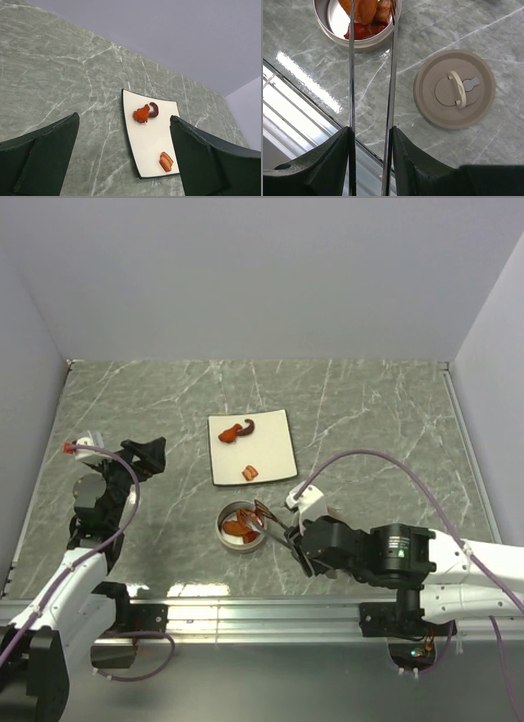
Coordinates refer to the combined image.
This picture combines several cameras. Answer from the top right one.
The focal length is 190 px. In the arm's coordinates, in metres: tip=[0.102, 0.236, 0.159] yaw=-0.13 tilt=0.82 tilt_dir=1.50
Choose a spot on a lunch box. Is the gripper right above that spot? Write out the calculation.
Lunch box: at (322, 18)
Spot straight below the gripper: (380, 114)
Error right in the picture ≈ -0.079 m
Error up in the picture ≈ 0.135 m
Picture right, in the arm's axes = (cos(yaw), sin(yaw)) = (cos(-0.13), sin(-0.13)) = (0.992, -0.130)
Picture up, in the arm's axes = (-sin(yaw), cos(yaw)) = (0.130, 0.992)
Move = error right · picture right + error up · picture up = -0.079 · (0.992, -0.130) + 0.135 · (0.130, 0.992) = (-0.061, 0.144) m
New position = tip + move = (0.102, 0.236) + (-0.061, 0.144) = (0.041, 0.380) m
Length of the move = √((-0.061)² + 0.144²) = 0.156 m
Lined up (within 0.02 m)? 0.156 ≥ 0.02, so no
